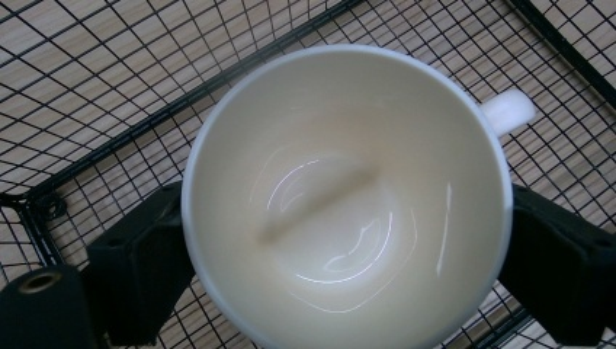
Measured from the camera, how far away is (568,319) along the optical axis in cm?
6.1

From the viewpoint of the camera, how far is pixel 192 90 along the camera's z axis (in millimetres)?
191

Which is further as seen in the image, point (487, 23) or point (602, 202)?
point (487, 23)

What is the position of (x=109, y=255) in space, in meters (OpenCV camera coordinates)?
(-0.036, 0.015, 0.056)

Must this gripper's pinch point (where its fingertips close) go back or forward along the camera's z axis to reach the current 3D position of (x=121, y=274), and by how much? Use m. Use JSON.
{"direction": "back", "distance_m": 0.055}

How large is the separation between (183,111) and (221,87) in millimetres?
27

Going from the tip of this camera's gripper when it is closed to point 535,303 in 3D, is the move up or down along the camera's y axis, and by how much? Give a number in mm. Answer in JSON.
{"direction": "down", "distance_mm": 22}

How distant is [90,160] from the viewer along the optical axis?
183mm

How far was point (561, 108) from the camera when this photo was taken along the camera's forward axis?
19.0 centimetres

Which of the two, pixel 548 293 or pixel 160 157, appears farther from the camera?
pixel 160 157

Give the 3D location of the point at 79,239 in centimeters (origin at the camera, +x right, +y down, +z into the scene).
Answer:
(-12.8, 3.7, 17.5)

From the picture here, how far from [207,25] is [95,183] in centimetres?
11.9

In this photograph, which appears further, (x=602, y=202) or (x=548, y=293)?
(x=602, y=202)

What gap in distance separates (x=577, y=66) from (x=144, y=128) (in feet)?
0.876

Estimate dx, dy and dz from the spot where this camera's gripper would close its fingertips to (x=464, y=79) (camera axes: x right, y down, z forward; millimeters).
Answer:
(88, -66, 83)

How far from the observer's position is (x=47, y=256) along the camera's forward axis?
17.2 cm

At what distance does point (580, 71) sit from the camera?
19.3cm

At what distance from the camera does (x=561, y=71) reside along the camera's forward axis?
0.195 metres

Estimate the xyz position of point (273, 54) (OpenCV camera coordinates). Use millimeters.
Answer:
(-21, -75, 198)

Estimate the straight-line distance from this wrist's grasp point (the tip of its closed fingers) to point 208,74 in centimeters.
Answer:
12.9

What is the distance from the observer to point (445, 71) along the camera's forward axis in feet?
0.643

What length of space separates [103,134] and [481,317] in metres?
0.232

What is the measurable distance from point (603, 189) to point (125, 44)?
0.996 ft

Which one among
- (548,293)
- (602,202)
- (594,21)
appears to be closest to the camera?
(548,293)

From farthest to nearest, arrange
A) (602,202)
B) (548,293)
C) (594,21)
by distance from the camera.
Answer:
1. (594,21)
2. (602,202)
3. (548,293)

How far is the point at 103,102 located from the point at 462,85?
22.2 cm

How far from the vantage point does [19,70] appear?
198 mm
